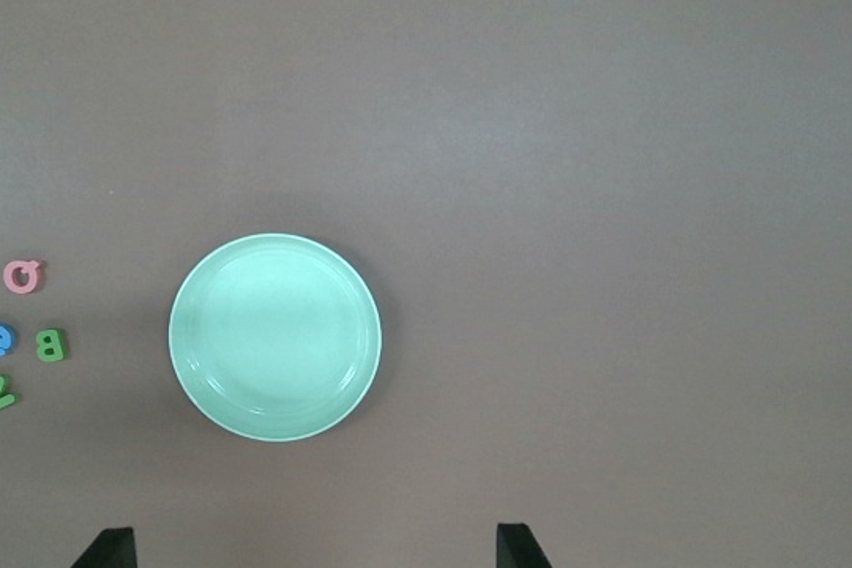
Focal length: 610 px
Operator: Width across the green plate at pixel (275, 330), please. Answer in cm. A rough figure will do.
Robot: 20 centimeters
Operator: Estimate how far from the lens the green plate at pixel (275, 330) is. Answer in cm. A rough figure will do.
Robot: 59 centimeters
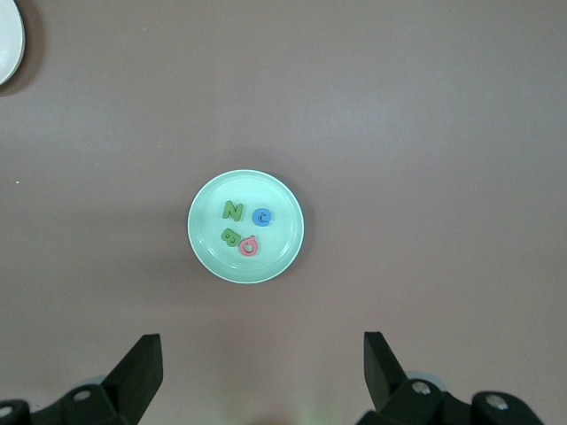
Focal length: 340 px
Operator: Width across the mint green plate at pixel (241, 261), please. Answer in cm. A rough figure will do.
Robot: 20 centimeters
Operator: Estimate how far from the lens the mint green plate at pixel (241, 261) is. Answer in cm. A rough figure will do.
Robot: 61 centimeters
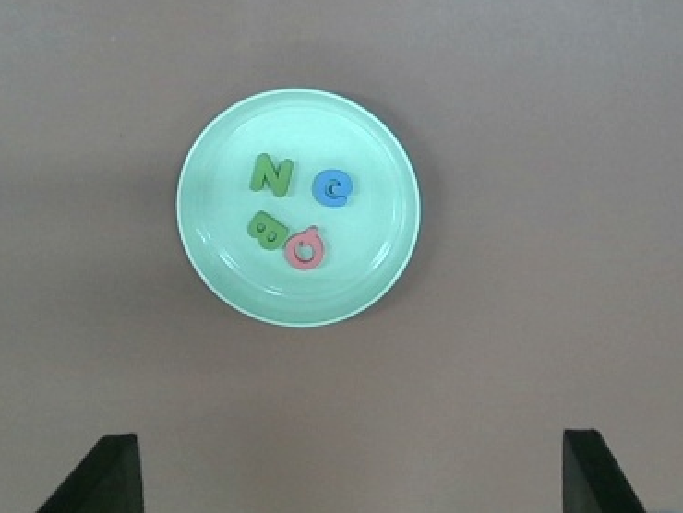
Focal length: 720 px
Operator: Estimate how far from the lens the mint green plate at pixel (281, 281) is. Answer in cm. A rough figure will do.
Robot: 61 centimeters
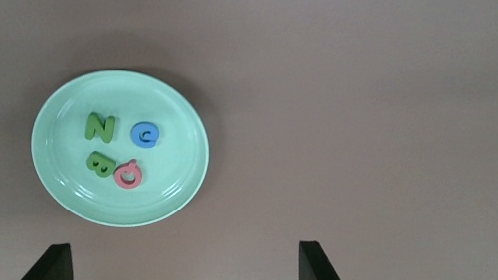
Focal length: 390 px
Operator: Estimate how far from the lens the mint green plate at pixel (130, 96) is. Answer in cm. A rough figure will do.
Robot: 43 centimeters
